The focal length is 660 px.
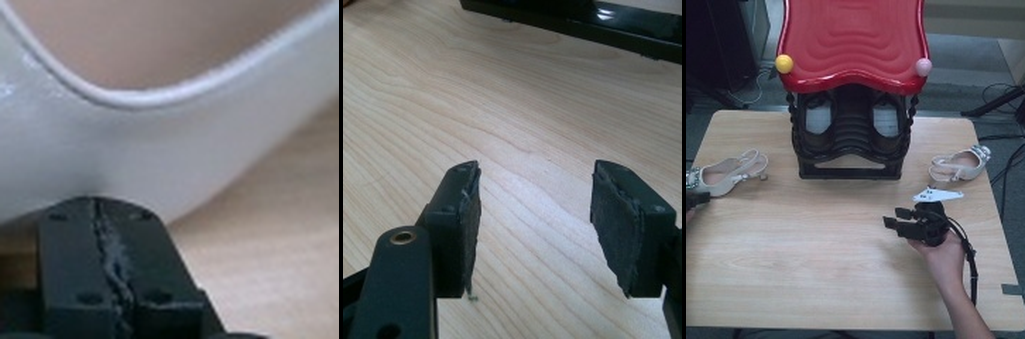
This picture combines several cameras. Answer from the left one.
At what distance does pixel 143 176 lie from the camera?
4.24 inches

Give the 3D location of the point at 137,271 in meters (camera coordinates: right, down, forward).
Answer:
(-0.004, 0.013, 0.085)

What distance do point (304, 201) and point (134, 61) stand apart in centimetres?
4.8

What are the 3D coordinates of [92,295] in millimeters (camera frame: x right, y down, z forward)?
(-9, 15, 79)

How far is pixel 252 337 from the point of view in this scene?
0.079 metres

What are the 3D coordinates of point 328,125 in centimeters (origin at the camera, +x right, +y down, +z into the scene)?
(3.6, -1.0, 16.7)

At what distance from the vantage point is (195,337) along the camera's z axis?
0.080 m

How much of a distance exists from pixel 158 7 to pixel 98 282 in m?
0.095

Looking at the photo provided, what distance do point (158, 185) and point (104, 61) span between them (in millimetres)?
43

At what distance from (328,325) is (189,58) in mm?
65

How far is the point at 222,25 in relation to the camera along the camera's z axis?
0.542ft

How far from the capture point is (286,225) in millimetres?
146

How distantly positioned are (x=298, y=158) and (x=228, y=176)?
0.076 feet

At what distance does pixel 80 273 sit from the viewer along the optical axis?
8.2 cm

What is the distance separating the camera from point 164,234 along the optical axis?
0.313ft

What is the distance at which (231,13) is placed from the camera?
0.168 meters

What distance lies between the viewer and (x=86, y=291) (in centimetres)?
7.9
